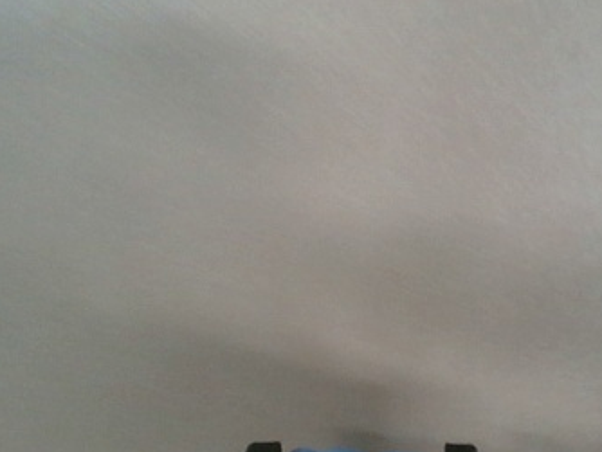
Can you tell how far the spot at 204,321 is from the camera?
A. 9 centimetres
B. 13 centimetres
C. 18 centimetres
D. 6 centimetres
=> C.
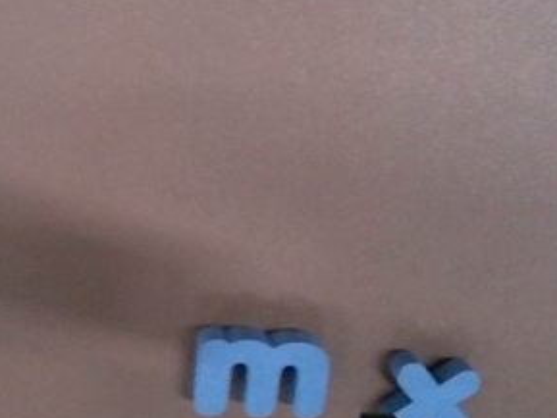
Can you tell how far the spot at 176,8 is from the camera?
A. 46 centimetres
B. 75 centimetres
C. 18 centimetres
D. 29 centimetres
=> C.
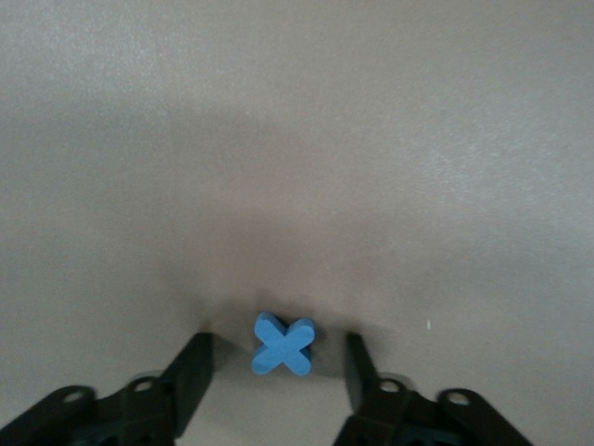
Can you tell how far the spot at 318,324 is from the camera?
A. 15 centimetres
B. 9 centimetres
=> A.
